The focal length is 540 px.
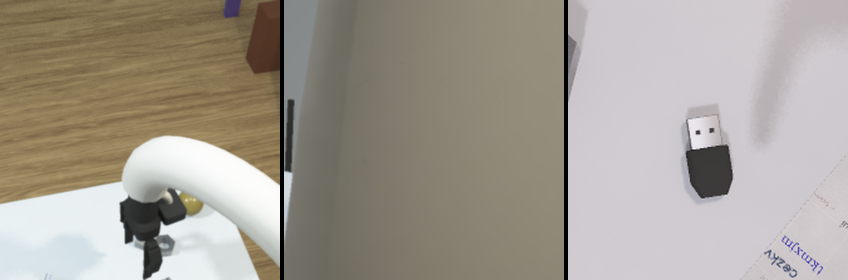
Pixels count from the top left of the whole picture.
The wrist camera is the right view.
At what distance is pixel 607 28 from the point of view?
0.207 m

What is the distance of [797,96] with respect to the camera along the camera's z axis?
218 millimetres

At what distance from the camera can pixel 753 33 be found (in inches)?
8.48

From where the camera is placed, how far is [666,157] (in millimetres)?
210

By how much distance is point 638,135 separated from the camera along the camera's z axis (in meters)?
0.208

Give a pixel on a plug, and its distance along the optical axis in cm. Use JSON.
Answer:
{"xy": [708, 157], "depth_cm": 20.4}

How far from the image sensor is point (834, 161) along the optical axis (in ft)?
0.721

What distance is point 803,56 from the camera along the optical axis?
218 millimetres

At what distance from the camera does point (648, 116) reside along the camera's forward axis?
0.209m
